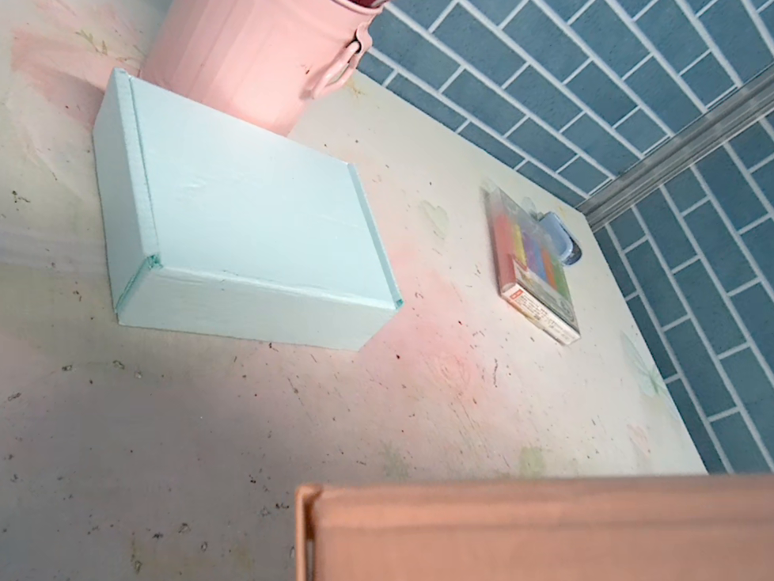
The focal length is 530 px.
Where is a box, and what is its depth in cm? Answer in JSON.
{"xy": [245, 251], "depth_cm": 25.0}
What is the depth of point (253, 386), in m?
0.27
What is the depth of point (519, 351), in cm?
46.9
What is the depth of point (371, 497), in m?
0.07
